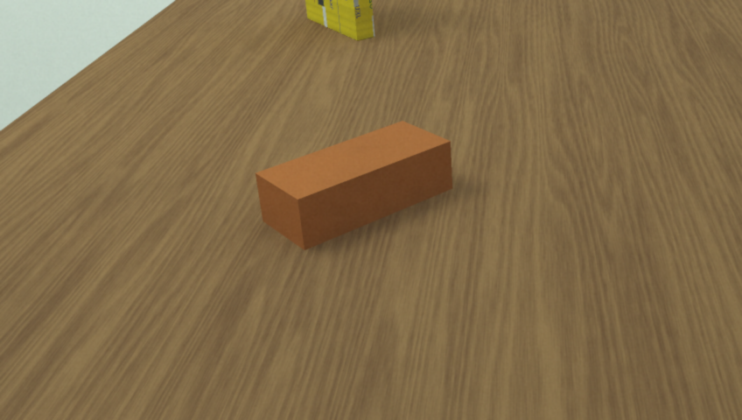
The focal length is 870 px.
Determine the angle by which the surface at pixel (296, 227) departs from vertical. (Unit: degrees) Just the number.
0

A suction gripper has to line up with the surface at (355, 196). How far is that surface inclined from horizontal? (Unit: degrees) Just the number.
90

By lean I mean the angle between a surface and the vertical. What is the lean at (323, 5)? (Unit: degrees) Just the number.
0

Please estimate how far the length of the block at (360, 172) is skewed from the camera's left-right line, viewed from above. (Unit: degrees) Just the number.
36

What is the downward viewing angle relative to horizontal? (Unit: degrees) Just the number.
27

